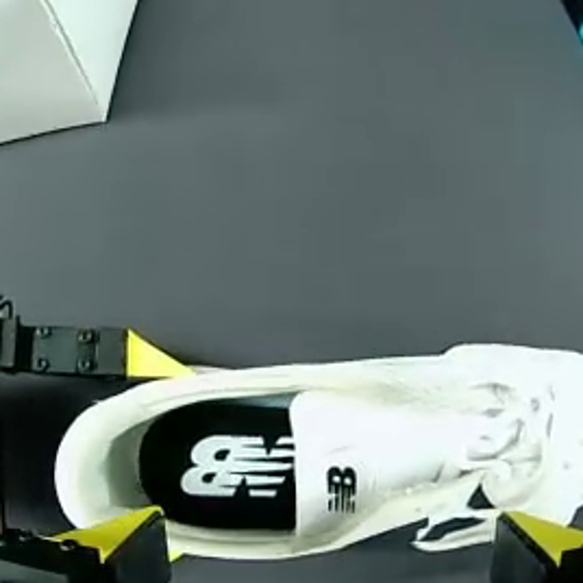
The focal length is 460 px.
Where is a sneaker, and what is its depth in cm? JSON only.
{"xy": [273, 462], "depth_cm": 20.6}
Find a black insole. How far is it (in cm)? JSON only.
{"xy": [216, 457], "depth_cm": 20.2}
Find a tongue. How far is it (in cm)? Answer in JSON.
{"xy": [366, 447], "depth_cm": 17.9}
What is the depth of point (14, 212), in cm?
24.1
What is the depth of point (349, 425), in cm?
17.9
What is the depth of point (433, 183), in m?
0.275
